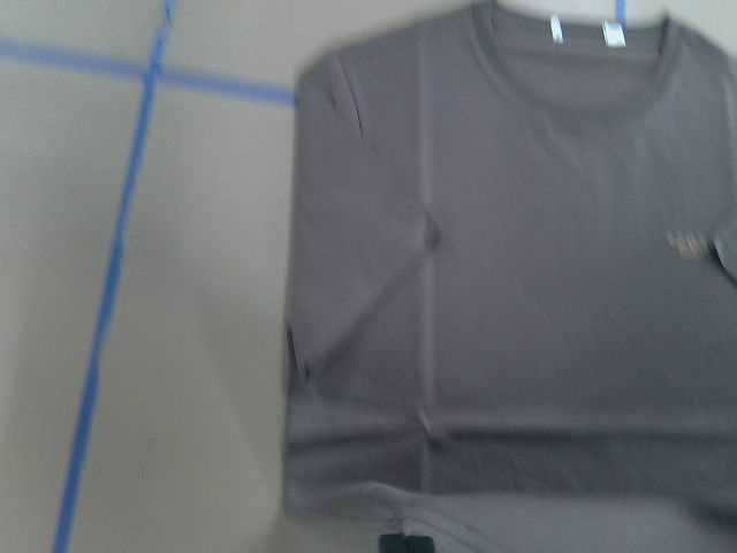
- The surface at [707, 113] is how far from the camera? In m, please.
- 0.44 m
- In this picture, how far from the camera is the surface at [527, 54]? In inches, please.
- 17 in
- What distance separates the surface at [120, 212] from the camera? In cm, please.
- 40 cm
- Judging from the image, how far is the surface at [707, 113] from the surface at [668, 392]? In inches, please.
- 9 in
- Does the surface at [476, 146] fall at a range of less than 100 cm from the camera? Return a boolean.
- true
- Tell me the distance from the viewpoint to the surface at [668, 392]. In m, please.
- 0.38 m
